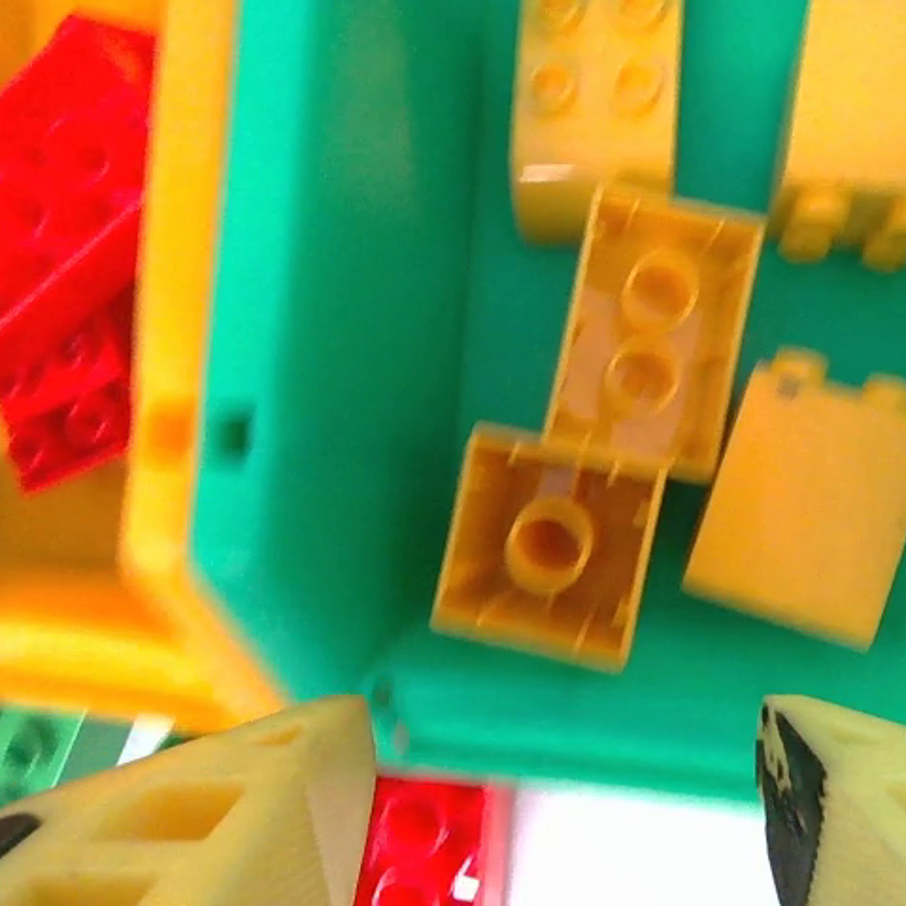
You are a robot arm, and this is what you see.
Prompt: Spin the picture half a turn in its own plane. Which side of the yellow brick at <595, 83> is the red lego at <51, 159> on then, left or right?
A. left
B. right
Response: B. right

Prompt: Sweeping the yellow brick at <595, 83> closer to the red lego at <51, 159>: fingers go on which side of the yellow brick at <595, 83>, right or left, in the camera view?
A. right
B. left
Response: A. right

